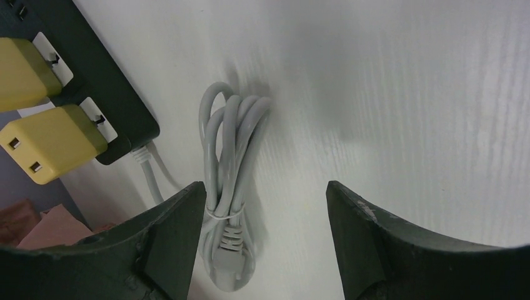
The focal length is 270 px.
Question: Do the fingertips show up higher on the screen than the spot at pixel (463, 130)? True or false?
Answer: false

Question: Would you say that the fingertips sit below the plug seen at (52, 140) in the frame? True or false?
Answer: true

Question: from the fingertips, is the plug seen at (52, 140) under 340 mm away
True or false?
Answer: true

